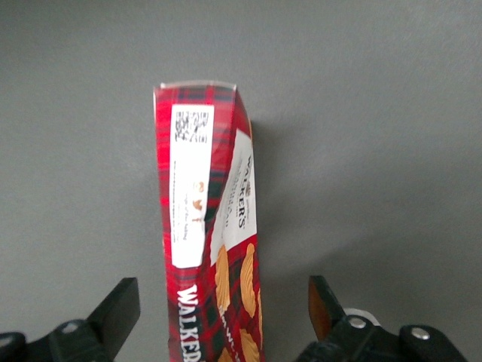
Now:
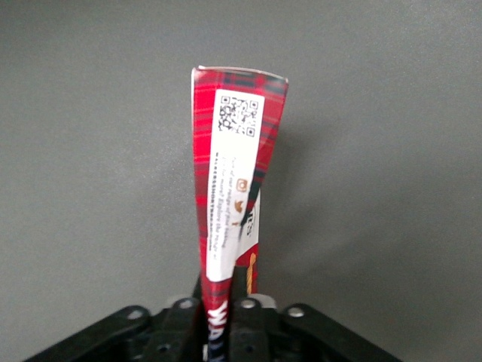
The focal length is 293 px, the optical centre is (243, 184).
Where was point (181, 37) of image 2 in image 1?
[191, 39]
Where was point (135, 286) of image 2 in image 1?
[144, 270]
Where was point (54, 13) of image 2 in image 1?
[75, 15]
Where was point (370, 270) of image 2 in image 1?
[362, 266]
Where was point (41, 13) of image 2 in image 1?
[63, 15]
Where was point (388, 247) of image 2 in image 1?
[380, 246]
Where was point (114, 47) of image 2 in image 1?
[129, 48]
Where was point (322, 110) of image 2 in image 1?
[323, 113]
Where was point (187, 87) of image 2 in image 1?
hidden
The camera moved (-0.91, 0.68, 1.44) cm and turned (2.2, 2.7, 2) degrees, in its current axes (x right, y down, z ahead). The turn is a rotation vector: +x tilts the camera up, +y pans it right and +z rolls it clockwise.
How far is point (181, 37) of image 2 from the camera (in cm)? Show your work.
In image 1: (191, 39)
Lens distortion: small
Corrected for the turn = (191, 39) rotated by (-2.2, -2.7, -2) degrees = (173, 54)
Shift in y = 54 - 37 = 17 px
Pixels from centre = 54 - 184 = -130 px
Depth = (focal length · move down - pixels from centre · move ahead) / shift = (293 · 0.68 - (-130) · 1.44) / 17 = (199.24 - (-187.2)) / 17 = 386.44 / 17 = 22.7 cm
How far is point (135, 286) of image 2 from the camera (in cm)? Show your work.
In image 1: (144, 270)
Lens distortion: small
Corrected for the turn = (144, 270) rotated by (-2.2, -2.7, -2) degrees = (130, 288)
Shift in x = 130 - 135 = -5 px, too small to triangulate
Depth ≈ 22.0 cm
